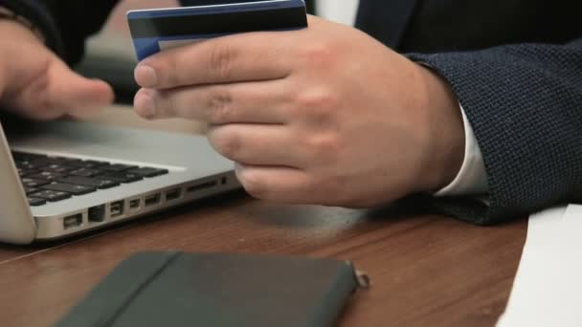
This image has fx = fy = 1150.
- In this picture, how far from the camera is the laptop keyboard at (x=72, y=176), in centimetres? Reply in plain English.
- The laptop keyboard at (x=72, y=176) sits 65.1 cm from the camera.
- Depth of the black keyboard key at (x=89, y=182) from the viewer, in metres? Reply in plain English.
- The camera is separated from the black keyboard key at (x=89, y=182) by 0.634 m.
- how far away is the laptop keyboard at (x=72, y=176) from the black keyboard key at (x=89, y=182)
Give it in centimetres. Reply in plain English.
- As the crow flies, the black keyboard key at (x=89, y=182) to the laptop keyboard at (x=72, y=176) is 2.1 cm.
